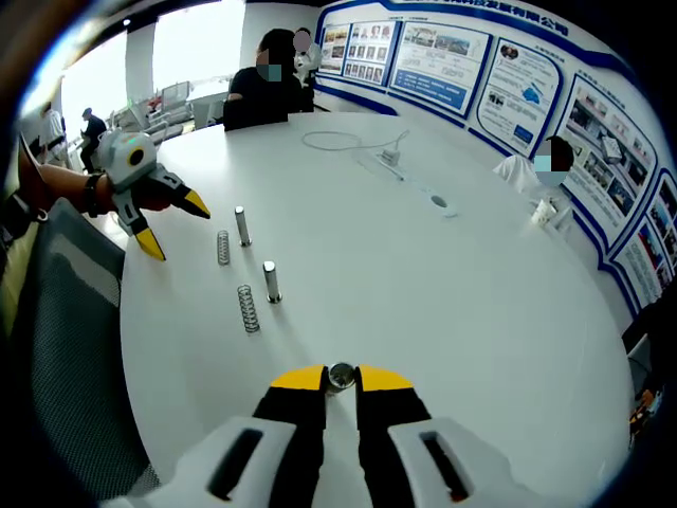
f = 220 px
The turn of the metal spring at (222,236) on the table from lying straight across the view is 67°.
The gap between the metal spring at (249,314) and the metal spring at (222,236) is 4.2 cm.
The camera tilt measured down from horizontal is 48°.
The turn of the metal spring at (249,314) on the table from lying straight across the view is 66°.
